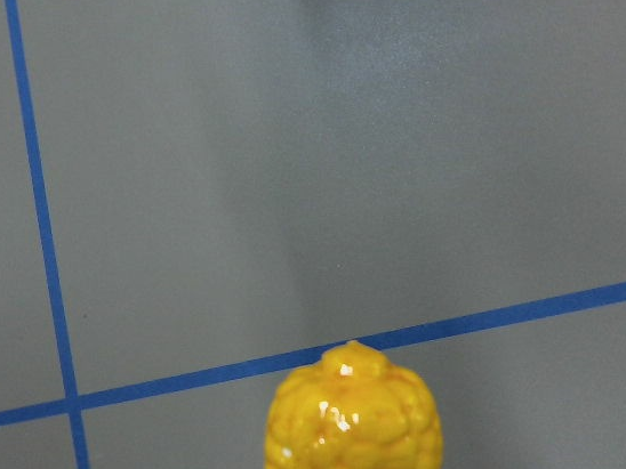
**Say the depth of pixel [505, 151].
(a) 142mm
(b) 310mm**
b

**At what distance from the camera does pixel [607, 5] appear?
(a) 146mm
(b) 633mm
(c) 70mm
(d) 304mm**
d

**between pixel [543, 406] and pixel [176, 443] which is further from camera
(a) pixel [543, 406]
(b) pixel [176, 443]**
b

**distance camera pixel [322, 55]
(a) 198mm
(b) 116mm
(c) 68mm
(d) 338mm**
d

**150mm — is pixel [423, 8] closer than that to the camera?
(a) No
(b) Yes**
a

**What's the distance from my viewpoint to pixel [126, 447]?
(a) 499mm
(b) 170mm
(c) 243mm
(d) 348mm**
d

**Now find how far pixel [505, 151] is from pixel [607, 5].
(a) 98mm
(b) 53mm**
a

